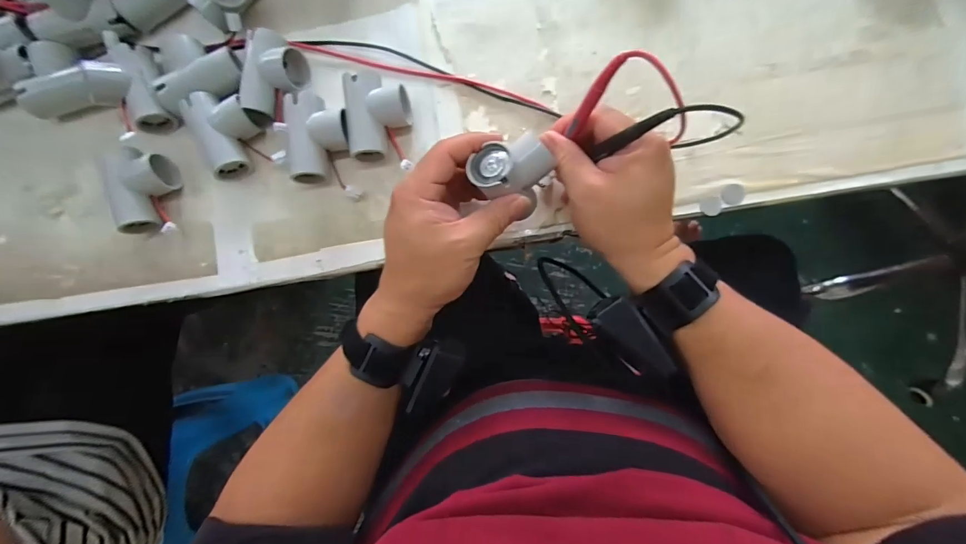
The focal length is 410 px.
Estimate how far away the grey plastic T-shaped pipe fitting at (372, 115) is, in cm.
36.1
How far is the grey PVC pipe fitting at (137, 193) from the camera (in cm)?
37.0
